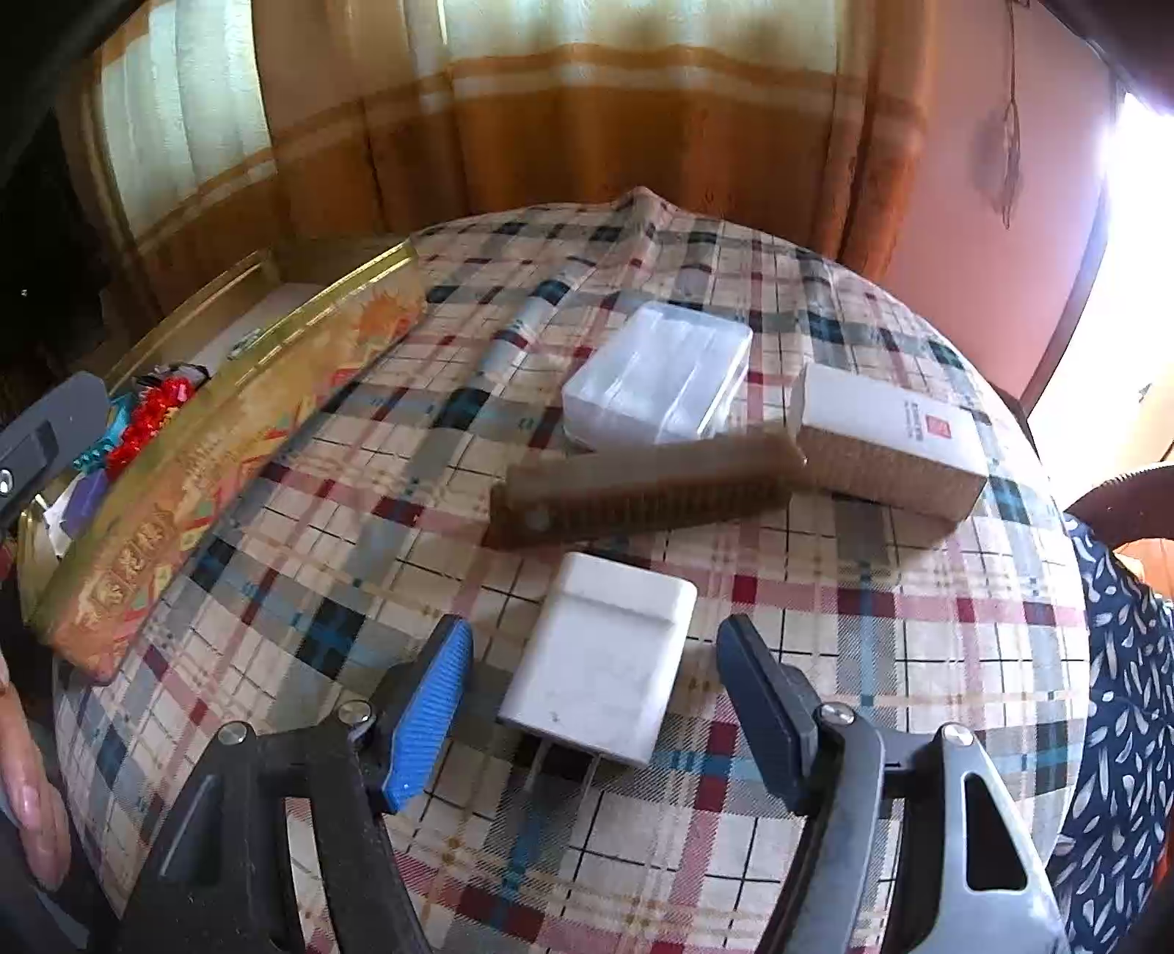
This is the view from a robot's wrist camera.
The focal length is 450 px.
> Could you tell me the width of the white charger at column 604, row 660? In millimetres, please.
about 35mm
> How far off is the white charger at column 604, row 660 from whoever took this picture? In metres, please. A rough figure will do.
about 0.10m
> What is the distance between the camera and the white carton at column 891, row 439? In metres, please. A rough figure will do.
about 0.13m
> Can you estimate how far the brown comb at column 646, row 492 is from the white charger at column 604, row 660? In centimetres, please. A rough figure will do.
about 5cm
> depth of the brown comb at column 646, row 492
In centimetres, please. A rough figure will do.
about 13cm
